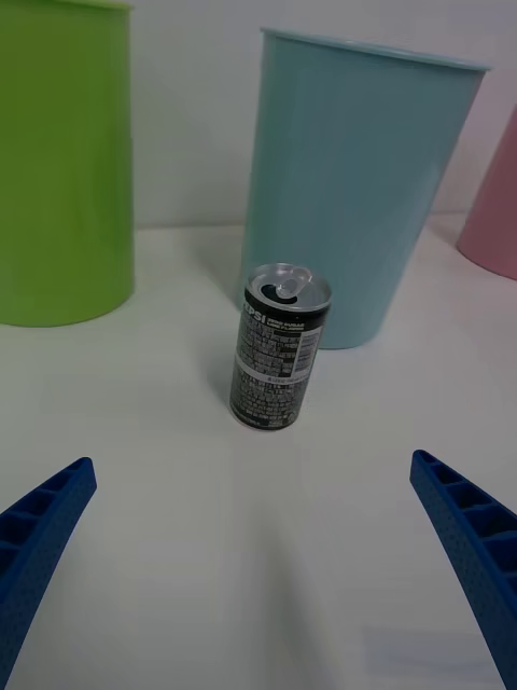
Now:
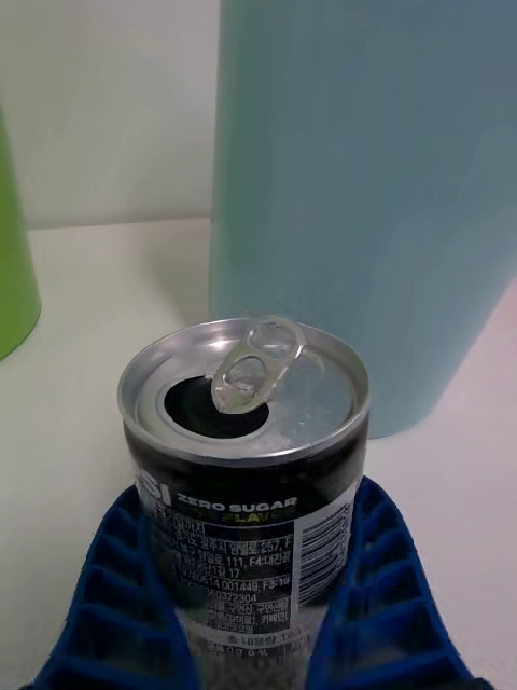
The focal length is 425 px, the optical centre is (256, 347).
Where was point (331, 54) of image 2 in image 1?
[308, 152]
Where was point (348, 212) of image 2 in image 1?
[317, 220]
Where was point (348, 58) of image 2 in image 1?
[315, 154]
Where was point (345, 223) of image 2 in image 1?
[316, 225]
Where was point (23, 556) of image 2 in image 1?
[157, 387]
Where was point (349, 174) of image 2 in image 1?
[317, 202]
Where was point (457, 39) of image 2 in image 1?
[358, 150]
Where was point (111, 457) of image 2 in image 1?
[191, 352]
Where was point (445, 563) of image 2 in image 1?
[369, 400]
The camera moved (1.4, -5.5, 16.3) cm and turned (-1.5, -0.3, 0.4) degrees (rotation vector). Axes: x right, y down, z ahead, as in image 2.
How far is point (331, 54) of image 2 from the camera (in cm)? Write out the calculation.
In image 1: (308, 152)
Lens distortion: small
With the camera's turn undone = (308, 152) rotated by (1.5, 0.3, -0.4) degrees = (310, 138)
Shift in y = 138 − 54 = 84 px
Pixels from centre = 138 − 347 = -209 px
Depth = (focal length × move down − pixels from centre × move ahead) ÷ shift = (425 × (-5.5) − (-209) × 16.3) ÷ 84 = (-2337.5 − (-3406.7)) ÷ 84 = 1069.2 ÷ 84 = 12.7 cm
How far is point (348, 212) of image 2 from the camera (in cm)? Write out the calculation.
In image 1: (317, 220)
Lens distortion: small
With the camera's turn undone = (317, 220) rotated by (1.5, 0.3, -0.4) degrees = (319, 207)
Shift in x = 319 − 348 = -29 px
Pixels from centre = 319 − 256 = 63 px
Depth = (focal length × move right − pixels from centre × move ahead) ÷ shift = (425 × 1.4 − 63 × 16.3) ÷ (-29) = (595 − 1026.9) ÷ (-29) = -431.9 ÷ (-29) = 14.9 cm
